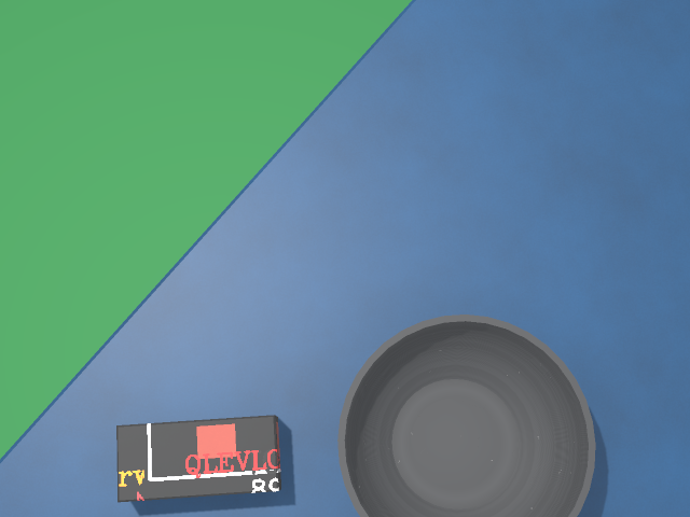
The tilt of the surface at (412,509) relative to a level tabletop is 40 degrees.
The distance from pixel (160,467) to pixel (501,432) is 6.2 inches.
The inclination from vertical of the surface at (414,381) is 53 degrees.
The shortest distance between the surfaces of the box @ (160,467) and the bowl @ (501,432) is 1.1 inches.
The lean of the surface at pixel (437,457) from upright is 90 degrees.
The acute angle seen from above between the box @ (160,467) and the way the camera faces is 82 degrees.
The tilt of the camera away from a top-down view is 12 degrees.
